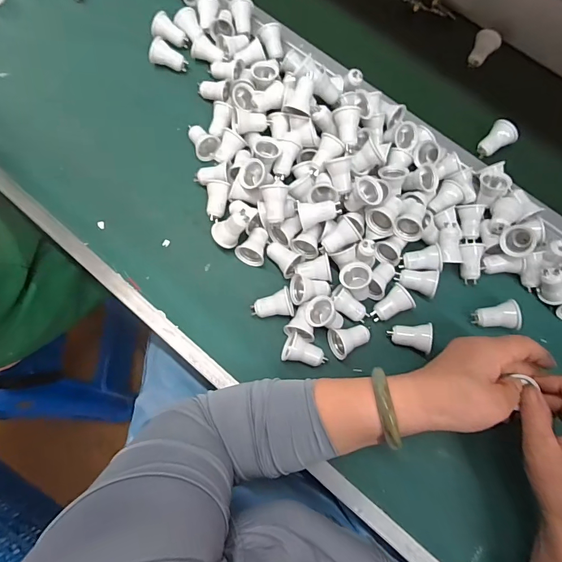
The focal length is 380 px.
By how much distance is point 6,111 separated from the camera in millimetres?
508

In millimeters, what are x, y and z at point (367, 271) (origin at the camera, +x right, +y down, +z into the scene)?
(93, -10, 416)

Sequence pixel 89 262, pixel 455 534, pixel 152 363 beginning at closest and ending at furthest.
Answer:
pixel 455 534
pixel 89 262
pixel 152 363

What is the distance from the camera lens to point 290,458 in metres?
0.343

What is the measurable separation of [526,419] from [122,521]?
33.6 cm

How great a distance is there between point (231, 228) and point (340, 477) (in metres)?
0.288

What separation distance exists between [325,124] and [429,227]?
17.3cm

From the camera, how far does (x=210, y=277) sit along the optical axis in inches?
17.89

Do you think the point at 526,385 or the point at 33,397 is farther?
the point at 33,397

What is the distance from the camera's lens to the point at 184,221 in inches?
18.37

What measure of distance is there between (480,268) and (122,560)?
0.436 meters

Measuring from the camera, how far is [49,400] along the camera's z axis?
76.8 centimetres

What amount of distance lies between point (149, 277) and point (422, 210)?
32.4 centimetres

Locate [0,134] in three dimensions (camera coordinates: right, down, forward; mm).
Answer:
(-362, -189, 496)

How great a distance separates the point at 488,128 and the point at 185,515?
0.547 m

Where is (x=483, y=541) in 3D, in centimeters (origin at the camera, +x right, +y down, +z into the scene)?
(20.4, 26.2, 38.7)

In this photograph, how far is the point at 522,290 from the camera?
0.444 meters

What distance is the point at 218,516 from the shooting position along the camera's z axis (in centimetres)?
26.5

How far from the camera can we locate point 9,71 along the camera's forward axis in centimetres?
52.6

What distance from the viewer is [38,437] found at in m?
1.256

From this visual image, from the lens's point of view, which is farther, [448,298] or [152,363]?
[152,363]

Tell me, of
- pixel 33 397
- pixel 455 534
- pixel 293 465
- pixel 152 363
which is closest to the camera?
pixel 293 465
